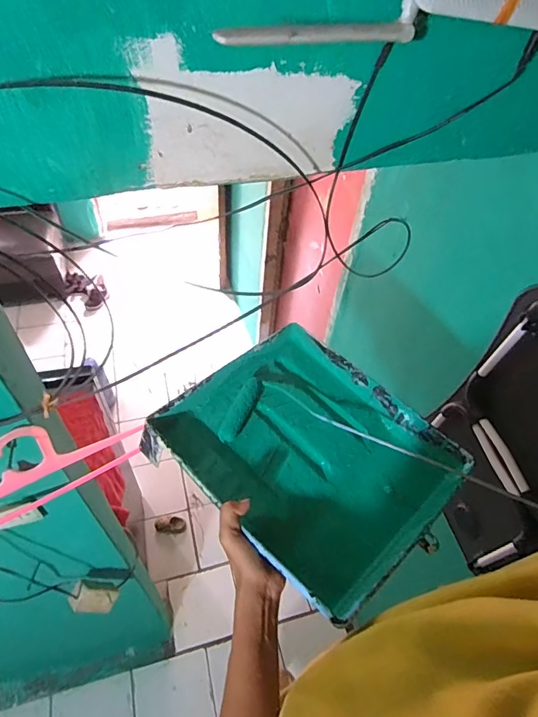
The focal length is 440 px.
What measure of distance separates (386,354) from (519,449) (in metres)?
0.55

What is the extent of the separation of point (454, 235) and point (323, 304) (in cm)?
102.2

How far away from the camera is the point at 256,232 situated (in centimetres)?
270.0

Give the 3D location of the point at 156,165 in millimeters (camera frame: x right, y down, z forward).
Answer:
(-99, -170, 389)

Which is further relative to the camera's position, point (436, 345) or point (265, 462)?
point (436, 345)

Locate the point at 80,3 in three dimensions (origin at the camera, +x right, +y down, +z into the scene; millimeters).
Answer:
(-126, -238, 296)

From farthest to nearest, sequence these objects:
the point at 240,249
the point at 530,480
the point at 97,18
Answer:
the point at 240,249 > the point at 530,480 > the point at 97,18

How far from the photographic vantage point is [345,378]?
0.69 metres

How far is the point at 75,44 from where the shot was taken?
31.1 cm

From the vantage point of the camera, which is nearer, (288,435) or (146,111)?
(146,111)

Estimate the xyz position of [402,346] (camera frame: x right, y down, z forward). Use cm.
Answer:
(36.9, -3.2, 121.8)

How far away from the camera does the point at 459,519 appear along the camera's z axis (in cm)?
101.0

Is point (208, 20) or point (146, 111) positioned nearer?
point (208, 20)

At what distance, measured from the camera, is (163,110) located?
1.174 ft

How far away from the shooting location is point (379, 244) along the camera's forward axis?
118.2 centimetres

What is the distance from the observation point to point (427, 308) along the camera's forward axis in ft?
3.46

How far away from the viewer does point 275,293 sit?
102.52 inches

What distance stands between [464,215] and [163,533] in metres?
1.99

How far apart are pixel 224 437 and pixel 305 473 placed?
0.393 ft

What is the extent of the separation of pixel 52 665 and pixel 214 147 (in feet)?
7.42

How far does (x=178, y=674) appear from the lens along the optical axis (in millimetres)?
1885

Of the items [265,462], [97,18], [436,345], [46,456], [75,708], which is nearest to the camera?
[97,18]

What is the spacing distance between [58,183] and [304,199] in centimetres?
177.5
